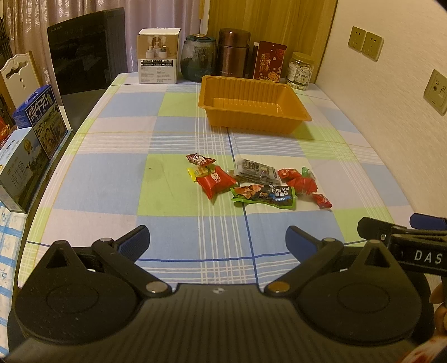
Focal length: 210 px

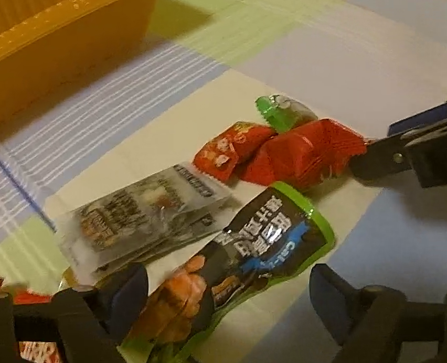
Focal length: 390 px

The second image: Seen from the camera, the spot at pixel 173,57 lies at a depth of 305mm.
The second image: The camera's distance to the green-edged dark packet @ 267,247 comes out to 173mm.
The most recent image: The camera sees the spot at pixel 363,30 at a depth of 326mm.
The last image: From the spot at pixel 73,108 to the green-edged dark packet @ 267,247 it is 183mm.
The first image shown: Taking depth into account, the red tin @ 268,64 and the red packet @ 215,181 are 549mm apart.
